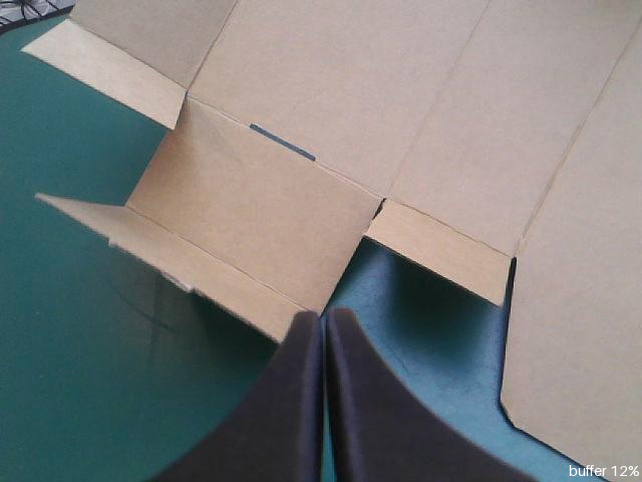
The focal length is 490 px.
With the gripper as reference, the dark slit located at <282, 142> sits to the left.
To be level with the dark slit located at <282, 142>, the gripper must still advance 28.2 cm.
